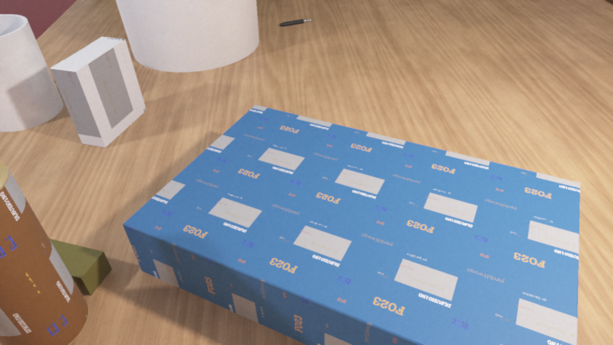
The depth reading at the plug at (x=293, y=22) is 73.5 centimetres.
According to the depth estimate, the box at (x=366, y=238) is 29.2 centimetres from the camera.
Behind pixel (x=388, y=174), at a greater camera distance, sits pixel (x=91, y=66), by 9.3 centimetres.
